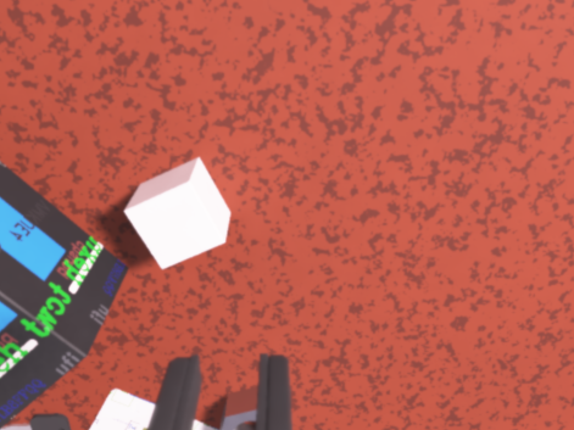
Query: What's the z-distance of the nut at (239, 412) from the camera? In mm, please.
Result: ~335 millimetres.
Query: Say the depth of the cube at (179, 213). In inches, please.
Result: ~10.2 inches.
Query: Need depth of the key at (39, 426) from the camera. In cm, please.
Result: ~35.9 centimetres.
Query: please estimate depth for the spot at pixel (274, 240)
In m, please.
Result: ~0.307 metres.
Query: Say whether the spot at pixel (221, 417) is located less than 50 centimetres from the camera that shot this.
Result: Yep.
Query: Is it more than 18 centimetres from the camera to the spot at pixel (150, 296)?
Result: Yep.
